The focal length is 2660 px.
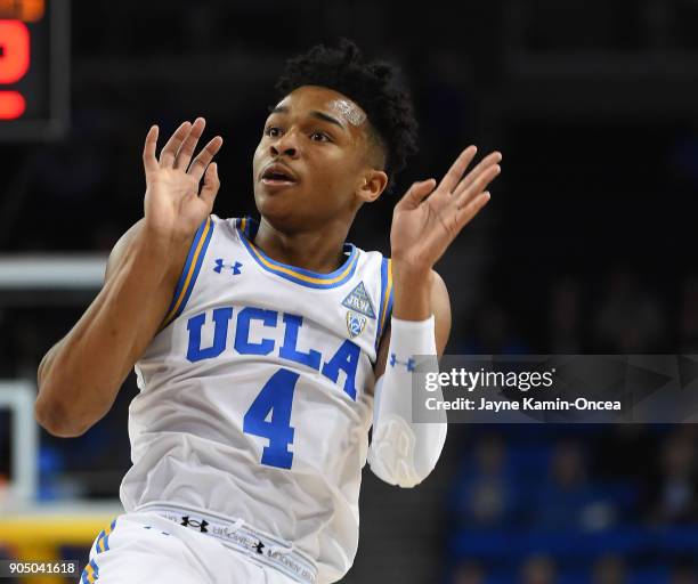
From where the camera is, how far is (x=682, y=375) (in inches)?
336

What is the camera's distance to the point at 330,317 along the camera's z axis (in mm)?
6812

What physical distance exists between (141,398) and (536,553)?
34.7 feet

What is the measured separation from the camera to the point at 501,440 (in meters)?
18.6

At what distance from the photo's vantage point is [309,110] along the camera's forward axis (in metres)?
7.06

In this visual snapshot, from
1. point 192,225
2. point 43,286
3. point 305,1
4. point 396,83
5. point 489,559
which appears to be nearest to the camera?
point 192,225

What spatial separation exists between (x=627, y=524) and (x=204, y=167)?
36.6ft

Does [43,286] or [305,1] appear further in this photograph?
[305,1]

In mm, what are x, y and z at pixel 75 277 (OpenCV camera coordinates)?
(-1202, -63, 11695)

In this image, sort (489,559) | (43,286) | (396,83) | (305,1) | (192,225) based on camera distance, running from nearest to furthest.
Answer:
(192,225)
(396,83)
(43,286)
(489,559)
(305,1)

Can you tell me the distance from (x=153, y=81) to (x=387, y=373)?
52.6ft

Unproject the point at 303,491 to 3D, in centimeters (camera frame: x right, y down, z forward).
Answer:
(-11, 49, 655)

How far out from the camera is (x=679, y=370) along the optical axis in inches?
338

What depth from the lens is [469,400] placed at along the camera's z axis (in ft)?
25.1

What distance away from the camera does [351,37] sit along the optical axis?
2287cm

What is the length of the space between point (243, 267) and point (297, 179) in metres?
0.28

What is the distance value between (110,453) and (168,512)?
9.16 meters

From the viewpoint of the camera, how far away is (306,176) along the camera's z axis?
6895 millimetres

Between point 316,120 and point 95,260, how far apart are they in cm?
497

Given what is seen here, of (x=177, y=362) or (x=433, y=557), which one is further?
(x=433, y=557)

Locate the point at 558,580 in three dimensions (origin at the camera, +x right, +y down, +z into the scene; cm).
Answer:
(132, 181, 1672)

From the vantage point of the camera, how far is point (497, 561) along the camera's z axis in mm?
17203

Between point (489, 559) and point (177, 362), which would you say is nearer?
point (177, 362)
